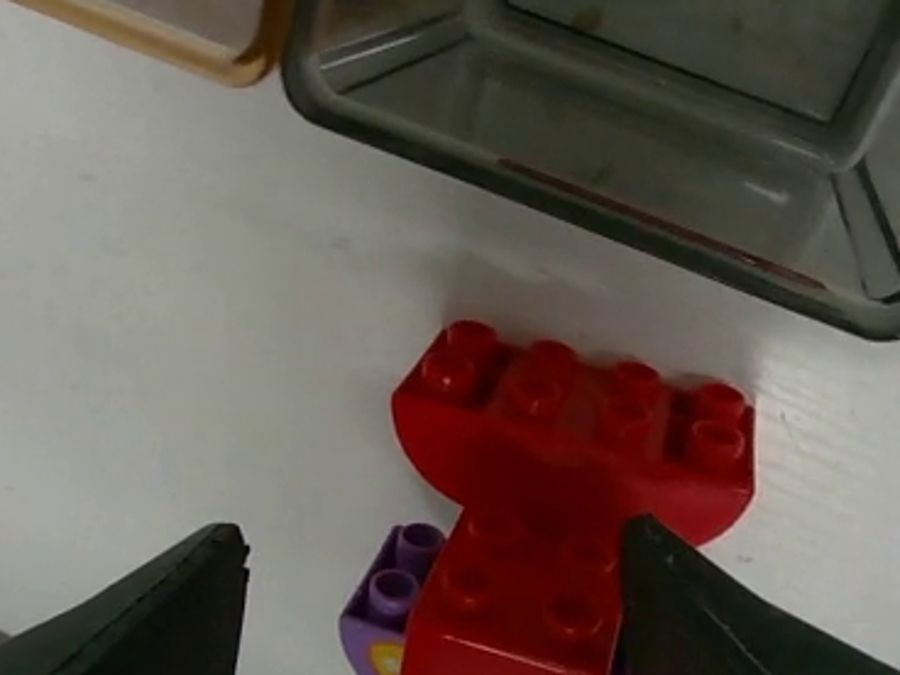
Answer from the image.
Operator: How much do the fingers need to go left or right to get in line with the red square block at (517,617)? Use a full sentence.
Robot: The horizontal offset in the image from the tool tip to the red square block at (517,617) is 1.3 centimetres to the right.
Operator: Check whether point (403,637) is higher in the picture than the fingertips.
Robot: No.
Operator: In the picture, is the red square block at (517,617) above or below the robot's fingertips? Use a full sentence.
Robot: The red square block at (517,617) appears below the robot's fingertips in the picture.
